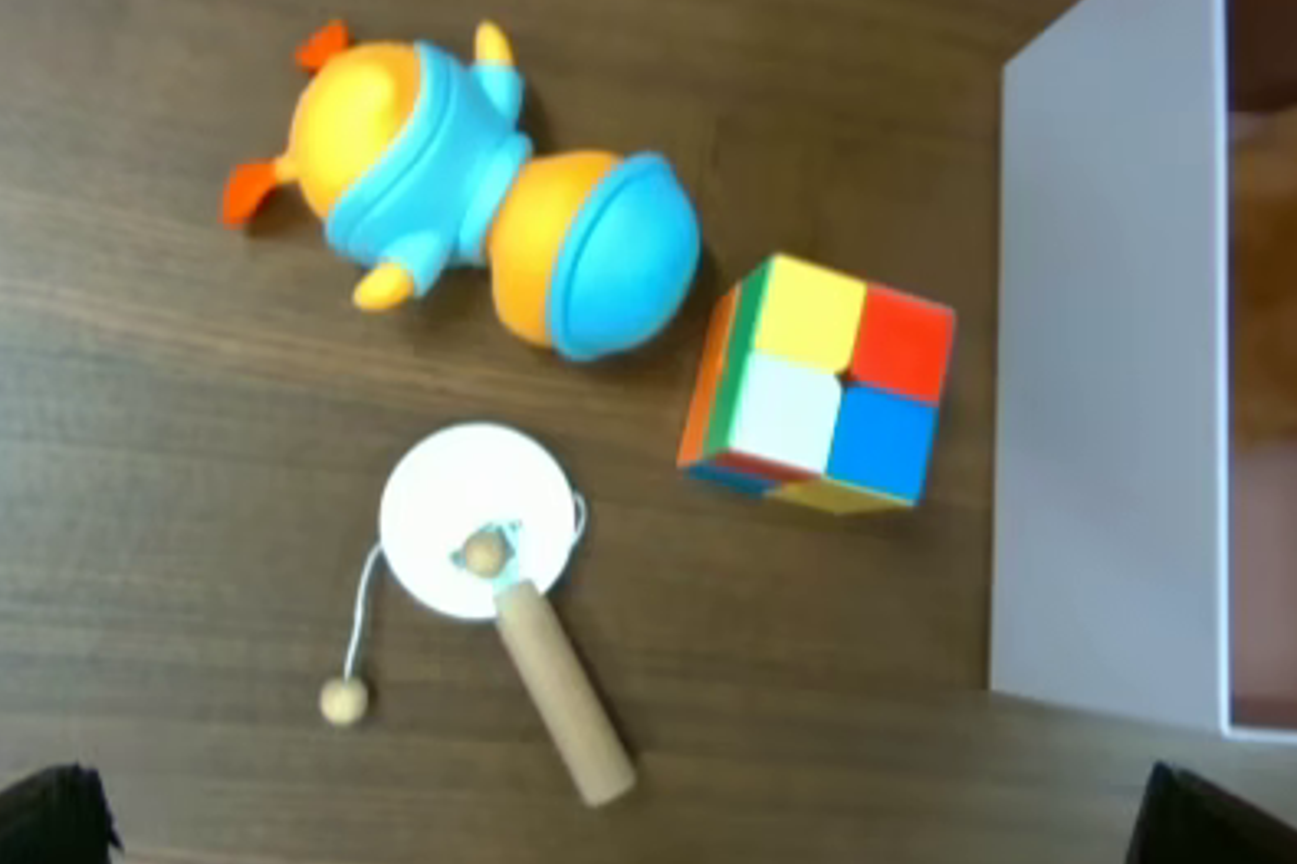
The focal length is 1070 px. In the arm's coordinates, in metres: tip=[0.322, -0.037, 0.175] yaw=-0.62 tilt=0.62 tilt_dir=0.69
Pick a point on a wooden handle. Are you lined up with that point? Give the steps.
Wooden handle: pixel (533, 635)
Spot straight below the gripper: (490, 670)
Gap right in the picture ≈ 0.009 m
Gap up in the picture ≈ 0.009 m
Picture right, in the arm's axes = (cos(yaw), sin(yaw)) = (cos(-0.62), sin(-0.62)) = (0.814, -0.581)
Picture up, in the arm's axes = (-sin(yaw), cos(yaw)) = (0.581, 0.814)
Move = gap right · picture right + gap up · picture up = 0.009 · (0.814, -0.581) + 0.009 · (0.581, 0.814) = (0.013, 0.002) m
Goal = tip + move = (0.322, -0.037) + (0.013, 0.002) = (0.335, -0.035) m
Distance to move = √(0.013² + 0.002²) = 0.013 m
Lined up (within 0.02 m)? 0.013 < 0.02, so yes
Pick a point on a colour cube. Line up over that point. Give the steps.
Colour cube: pixel (809, 428)
Spot straight below the gripper: (490, 670)
Gap right in the picture ≈ 0.071 m
Gap up in the picture ≈ 0.059 m
Picture right, in the arm's axes = (cos(yaw), sin(yaw)) = (cos(-0.62), sin(-0.62)) = (0.814, -0.581)
Picture up, in the arm's axes = (-sin(yaw), cos(yaw)) = (0.581, 0.814)
Move = gap right · picture right + gap up · picture up = 0.071 · (0.814, -0.581) + 0.059 · (0.581, 0.814) = (0.092, 0.007) m
Goal = tip + move = (0.322, -0.037) + (0.092, 0.007) = (0.414, -0.030) m
Distance to move = √(0.092² + 0.007²) = 0.092 m
Lined up before moving (within 0.02 m)? 0.092 ≥ 0.02, so no
